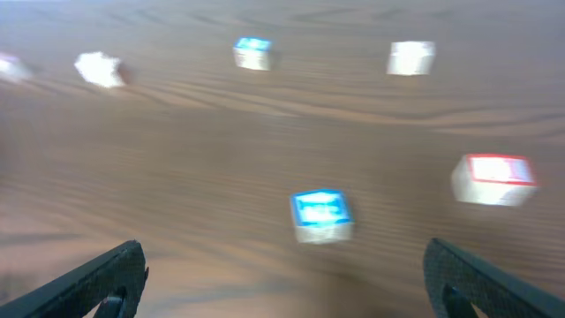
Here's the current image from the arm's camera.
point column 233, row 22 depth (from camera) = 0.499 metres
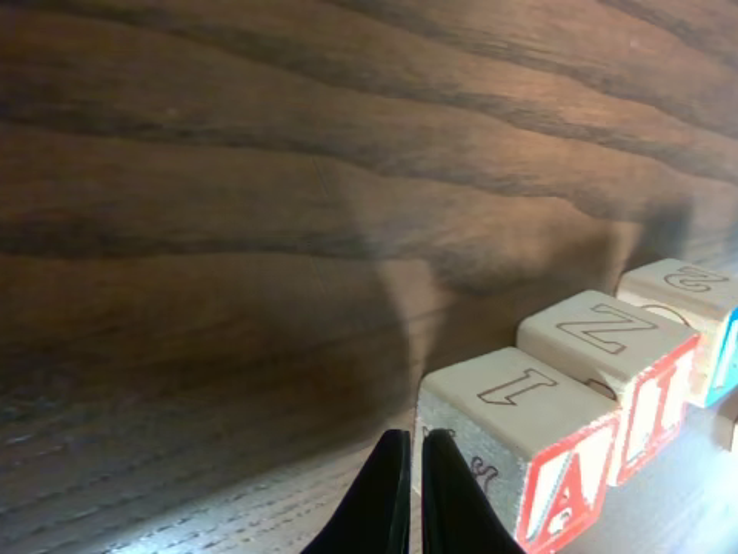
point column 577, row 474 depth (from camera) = 0.090 metres
